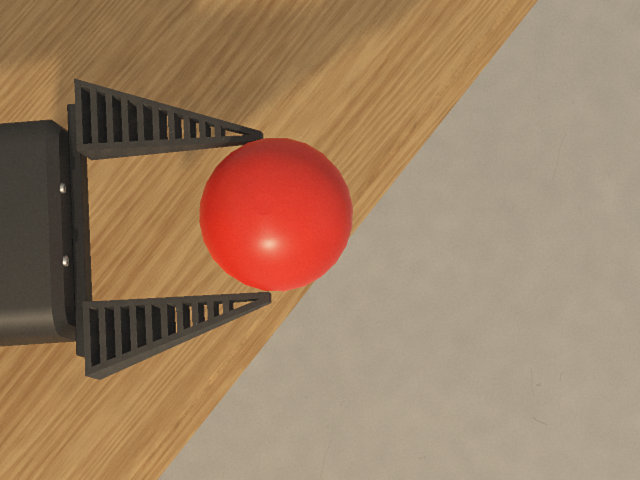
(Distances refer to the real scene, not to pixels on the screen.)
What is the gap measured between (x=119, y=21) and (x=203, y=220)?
0.903ft

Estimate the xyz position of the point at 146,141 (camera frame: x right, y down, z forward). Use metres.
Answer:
(-0.081, -0.046, 1.042)

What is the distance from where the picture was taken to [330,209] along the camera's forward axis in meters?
1.01

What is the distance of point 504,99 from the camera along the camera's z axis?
2.10m

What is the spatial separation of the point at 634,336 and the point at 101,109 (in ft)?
3.32

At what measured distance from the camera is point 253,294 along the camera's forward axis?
3.384ft

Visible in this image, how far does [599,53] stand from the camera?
2.12m

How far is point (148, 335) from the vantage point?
103.0 centimetres

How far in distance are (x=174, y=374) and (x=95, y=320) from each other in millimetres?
123

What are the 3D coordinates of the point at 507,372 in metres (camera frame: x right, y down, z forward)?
(0.166, 0.117, 1.972)

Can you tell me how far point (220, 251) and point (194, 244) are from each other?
17.9 cm

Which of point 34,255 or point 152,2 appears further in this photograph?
point 152,2

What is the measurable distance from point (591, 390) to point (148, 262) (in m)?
0.84

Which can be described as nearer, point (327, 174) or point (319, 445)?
point (327, 174)

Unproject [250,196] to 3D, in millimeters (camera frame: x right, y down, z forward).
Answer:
(-31, -20, 1004)

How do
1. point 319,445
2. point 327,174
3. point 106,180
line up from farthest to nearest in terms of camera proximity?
1. point 319,445
2. point 106,180
3. point 327,174

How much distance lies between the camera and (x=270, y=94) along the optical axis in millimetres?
1234

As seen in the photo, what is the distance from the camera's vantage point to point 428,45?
1242 mm

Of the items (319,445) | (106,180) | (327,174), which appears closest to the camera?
(327,174)

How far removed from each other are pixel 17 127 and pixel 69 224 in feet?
0.17

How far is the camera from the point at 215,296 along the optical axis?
103.2 cm

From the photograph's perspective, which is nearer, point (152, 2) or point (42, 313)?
point (42, 313)

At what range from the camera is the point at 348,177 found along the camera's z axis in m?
1.21
